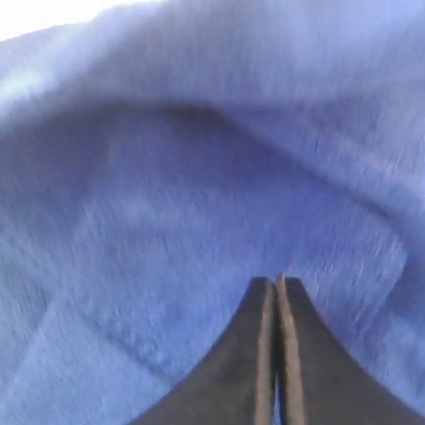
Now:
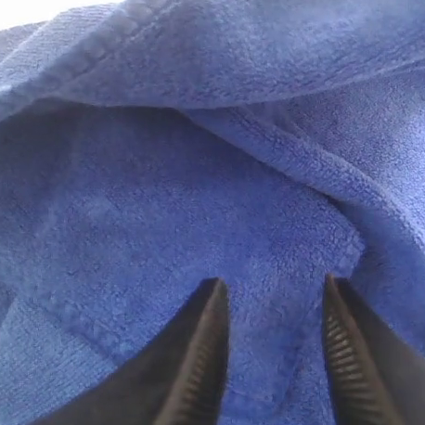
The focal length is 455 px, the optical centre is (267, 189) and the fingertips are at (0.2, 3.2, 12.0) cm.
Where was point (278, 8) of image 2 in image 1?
out of view
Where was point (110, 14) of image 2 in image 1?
[161, 3]
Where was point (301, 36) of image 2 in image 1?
[354, 27]
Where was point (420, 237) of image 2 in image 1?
out of view
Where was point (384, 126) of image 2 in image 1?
out of view
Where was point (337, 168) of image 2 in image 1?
[380, 172]
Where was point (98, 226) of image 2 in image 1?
[136, 229]
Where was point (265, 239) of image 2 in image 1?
[304, 246]
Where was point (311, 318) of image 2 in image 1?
[353, 330]
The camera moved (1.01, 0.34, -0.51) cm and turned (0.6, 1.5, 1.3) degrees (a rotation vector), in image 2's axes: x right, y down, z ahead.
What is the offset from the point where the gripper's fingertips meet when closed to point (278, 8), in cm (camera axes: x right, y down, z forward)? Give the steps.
In image 1: out of view, so can't triangulate
Estimated depth ≈ 13.8 cm
Right of the camera = (x - centre x) · depth / focal length = (278 - 267) · 13.8 / 455 = 0.3 cm
Down from the camera = (y - centre y) · depth / focal length = (8 - 189) · 13.8 / 455 = -5.5 cm
Offset = (right, down, depth) - fingertips = (0.3, -5.5, 13.8) - (0.2, 3.2, 12.0) = (0.1, -8.7, 1.8) cm
Between the fingers? no
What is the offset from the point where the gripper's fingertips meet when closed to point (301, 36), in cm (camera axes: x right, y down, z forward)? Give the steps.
In image 1: (354, 27)
Lens distortion: small
With the camera's turn undone = (354, 27) rotated by (-0.6, -1.5, -1.3) degrees = (338, 31)
Disparity in x = 338 - 301 = 37 px
Pixels from centre = 338 - 267 = 71 px
Depth = (focal length · move right - pixels from centre · move ahead) / disparity = (455 · 1.01 - 71 · (-0.51)) / 37 = (459.55 - (-36.21)) / 37 = 495.76 / 37 = 13.4 cm
Right of the camera = (x - centre x) · depth / focal length = (301 - 267) · 13.4 / 455 = 1.0 cm
Down from the camera = (y - centre y) · depth / focal length = (36 - 189) · 13.4 / 455 = -4.5 cm
Offset = (right, down, depth) - fingertips = (1.0, -4.5, 13.4) - (0.2, 3.2, 12.0) = (0.8, -7.7, 1.4) cm
Between the fingers? no
